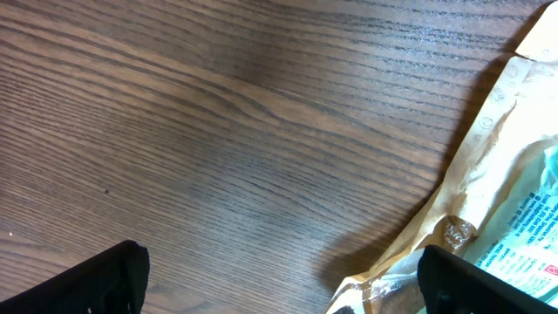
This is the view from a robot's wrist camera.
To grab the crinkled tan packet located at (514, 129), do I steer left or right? Right.
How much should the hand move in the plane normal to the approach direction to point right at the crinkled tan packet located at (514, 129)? Right by 116 millimetres; up by 24 millimetres.
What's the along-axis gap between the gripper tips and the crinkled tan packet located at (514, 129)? 59 millimetres.
